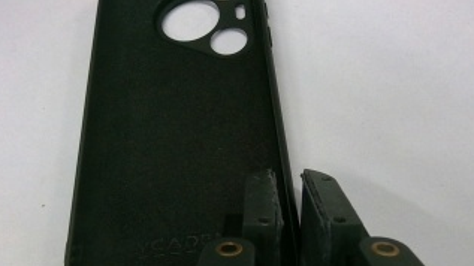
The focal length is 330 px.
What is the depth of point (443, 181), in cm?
11.6
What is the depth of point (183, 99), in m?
0.129
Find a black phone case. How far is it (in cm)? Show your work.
Position in the image: (184, 130)
Opposite edges: (80, 157), (286, 145)
Apparent span = √((286 - 80)² + (157 - 145)²) = 206 px
Actual span ≈ 7.1 cm
Distance = focal length × actual span / apparent span = 330 × 7.1 / 206 = 11.4 cm
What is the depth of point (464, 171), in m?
0.116
